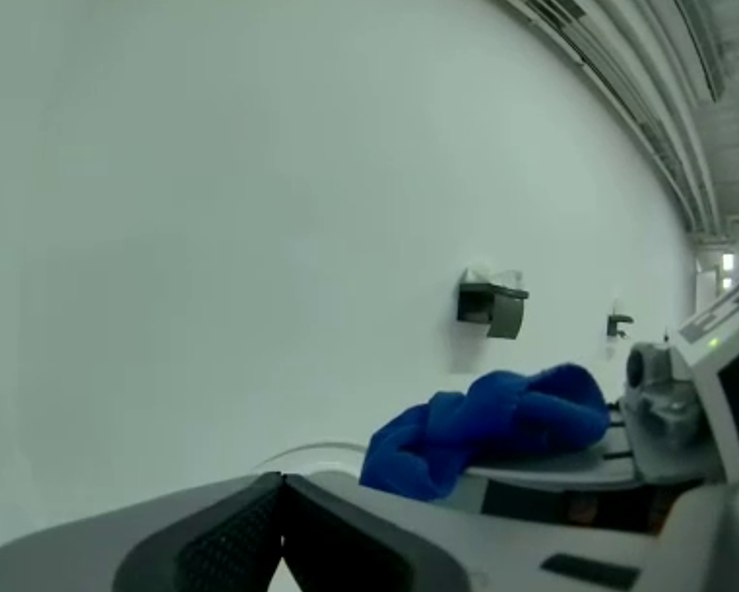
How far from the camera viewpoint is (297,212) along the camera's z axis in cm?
60.9

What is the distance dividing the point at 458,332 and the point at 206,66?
0.909 meters

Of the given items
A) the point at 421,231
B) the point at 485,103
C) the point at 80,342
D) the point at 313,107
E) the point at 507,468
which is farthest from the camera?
the point at 485,103

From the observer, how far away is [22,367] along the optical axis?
29.4 cm

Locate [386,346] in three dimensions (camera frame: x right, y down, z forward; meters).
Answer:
(0.044, 0.120, 0.710)

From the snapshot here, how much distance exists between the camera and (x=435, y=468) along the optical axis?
0.121 meters

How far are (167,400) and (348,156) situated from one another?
0.675 meters

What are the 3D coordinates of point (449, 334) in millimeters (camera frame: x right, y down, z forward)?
(216, 101, 810)

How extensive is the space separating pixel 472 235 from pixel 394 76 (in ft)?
1.620

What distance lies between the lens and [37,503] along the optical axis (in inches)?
10.47

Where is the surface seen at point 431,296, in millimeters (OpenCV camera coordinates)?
(160, -1, 782)

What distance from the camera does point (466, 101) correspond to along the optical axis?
0.901 metres

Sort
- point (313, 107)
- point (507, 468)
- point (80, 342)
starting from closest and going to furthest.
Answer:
point (507, 468) → point (80, 342) → point (313, 107)

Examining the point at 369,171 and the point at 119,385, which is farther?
the point at 369,171

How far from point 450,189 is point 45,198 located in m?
0.969

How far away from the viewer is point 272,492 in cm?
8.3

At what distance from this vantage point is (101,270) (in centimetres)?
40.0

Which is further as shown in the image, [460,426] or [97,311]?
[97,311]

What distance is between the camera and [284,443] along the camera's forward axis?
575 millimetres

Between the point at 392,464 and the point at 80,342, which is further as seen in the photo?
the point at 80,342

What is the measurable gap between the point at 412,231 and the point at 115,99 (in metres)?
0.748

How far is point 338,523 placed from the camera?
0.227 feet

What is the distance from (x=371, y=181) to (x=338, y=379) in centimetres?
47.2
